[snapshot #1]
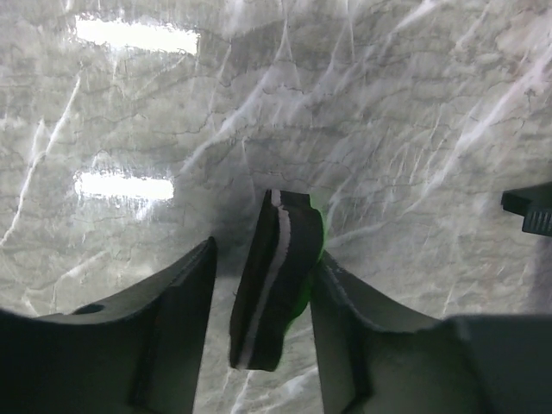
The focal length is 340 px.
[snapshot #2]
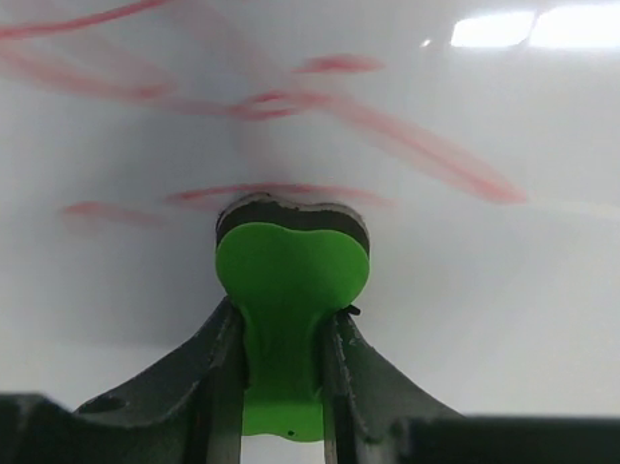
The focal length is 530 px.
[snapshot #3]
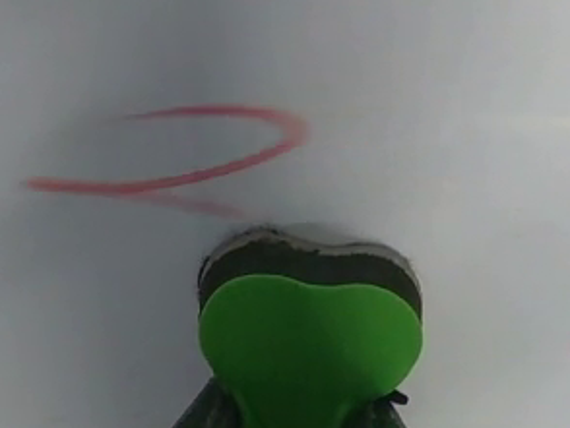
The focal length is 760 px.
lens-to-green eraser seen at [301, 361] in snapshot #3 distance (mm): 123
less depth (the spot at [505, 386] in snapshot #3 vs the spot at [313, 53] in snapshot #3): spot at [313, 53] in snapshot #3
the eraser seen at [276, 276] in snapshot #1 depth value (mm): 118
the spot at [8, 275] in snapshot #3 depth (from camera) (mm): 150
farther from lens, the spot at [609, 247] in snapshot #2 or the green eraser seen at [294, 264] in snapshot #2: spot at [609, 247] in snapshot #2
